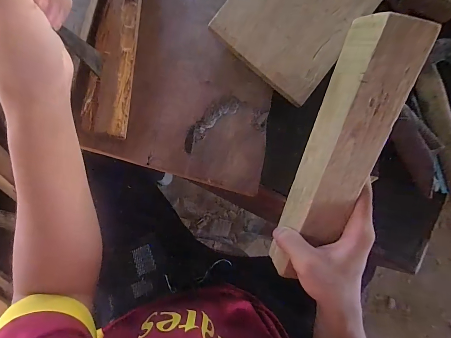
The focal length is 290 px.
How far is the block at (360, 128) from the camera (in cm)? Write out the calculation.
Opposite edges: (405, 15), (301, 234)
Real size ≈ 23.1 cm
Size in the image = √((405 − 301)² + (234 − 15)²) = 242 px
Distance from the camera = focal length × real size ÷ size in the image = 290 × 23.1 ÷ 242 = 27.7 cm
